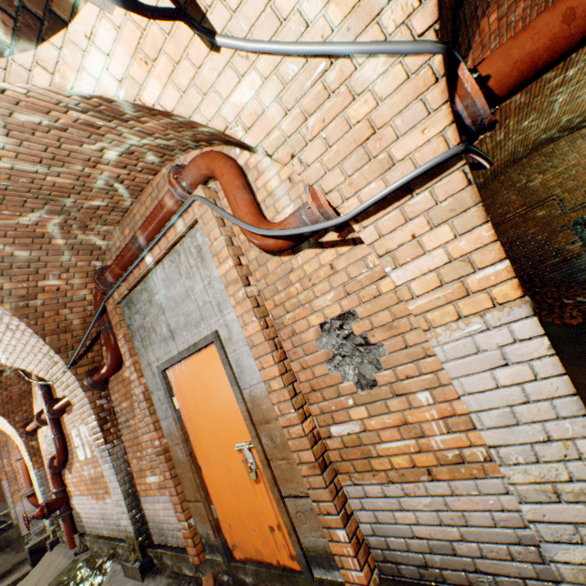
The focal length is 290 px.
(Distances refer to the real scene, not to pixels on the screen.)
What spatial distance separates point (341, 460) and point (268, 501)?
3.16 ft

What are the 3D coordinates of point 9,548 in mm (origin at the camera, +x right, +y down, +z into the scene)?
(-9067, 8159, 9375)

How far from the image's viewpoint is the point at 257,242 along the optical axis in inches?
87.2

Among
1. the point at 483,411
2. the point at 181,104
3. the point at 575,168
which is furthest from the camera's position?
the point at 575,168

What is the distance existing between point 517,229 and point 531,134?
10.3ft

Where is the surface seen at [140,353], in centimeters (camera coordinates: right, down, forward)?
(-191, 76, 368)

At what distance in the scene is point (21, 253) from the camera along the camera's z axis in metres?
3.31

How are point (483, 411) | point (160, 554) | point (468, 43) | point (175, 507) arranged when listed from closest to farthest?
point (483, 411) → point (468, 43) → point (175, 507) → point (160, 554)

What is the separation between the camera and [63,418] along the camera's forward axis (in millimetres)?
6047

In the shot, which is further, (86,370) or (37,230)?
(86,370)

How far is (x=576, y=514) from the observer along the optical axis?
51.9 inches

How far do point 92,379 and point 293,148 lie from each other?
15.0ft

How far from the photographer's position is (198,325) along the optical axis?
2.93 meters

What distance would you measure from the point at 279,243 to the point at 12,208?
2.76m

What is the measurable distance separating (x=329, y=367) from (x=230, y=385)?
3.59 feet

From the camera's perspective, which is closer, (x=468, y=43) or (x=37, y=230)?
(x=468, y=43)

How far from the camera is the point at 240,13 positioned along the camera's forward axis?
1.37 m

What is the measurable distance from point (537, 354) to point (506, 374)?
6.2 inches

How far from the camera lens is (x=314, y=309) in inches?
87.2

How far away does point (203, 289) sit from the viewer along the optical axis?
9.23ft

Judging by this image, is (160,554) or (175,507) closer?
(175,507)

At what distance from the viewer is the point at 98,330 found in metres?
4.48

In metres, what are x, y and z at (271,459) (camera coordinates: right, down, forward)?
(-0.19, 1.44, 2.55)
